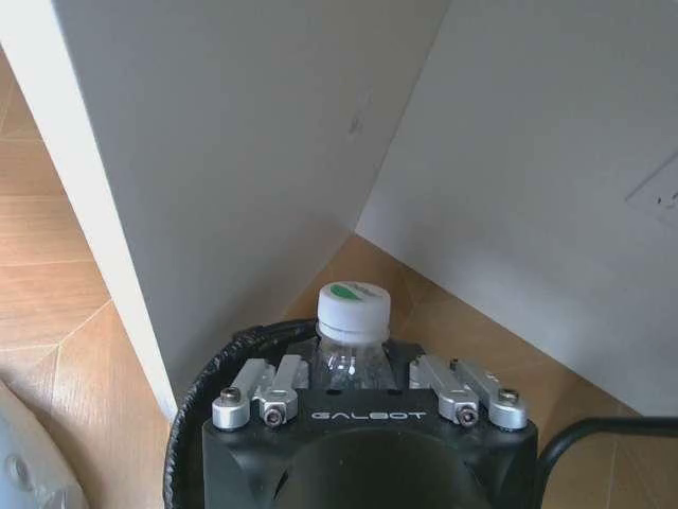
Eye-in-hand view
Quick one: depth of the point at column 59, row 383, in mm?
That's 608 millimetres.
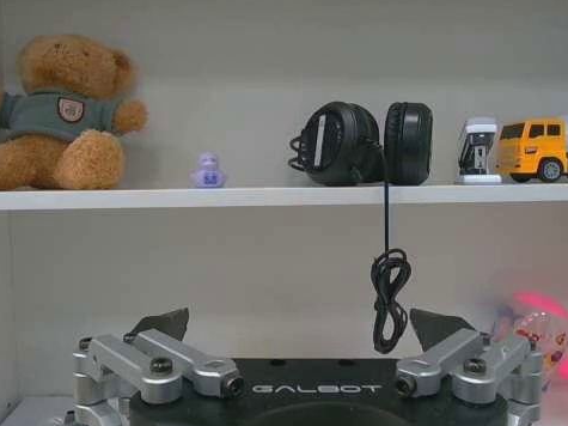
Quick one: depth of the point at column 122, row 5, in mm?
That's 690 millimetres.
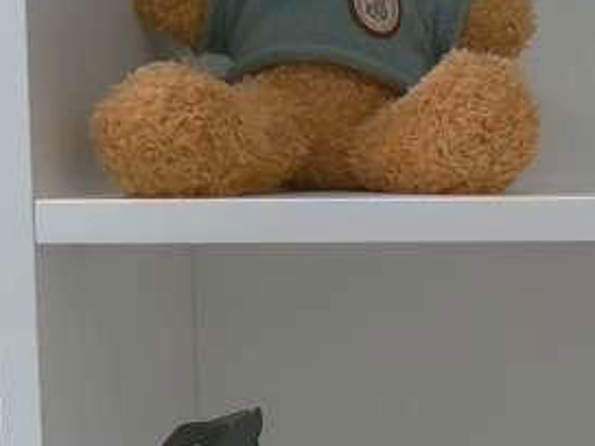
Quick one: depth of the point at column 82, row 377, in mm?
That's 420 millimetres.
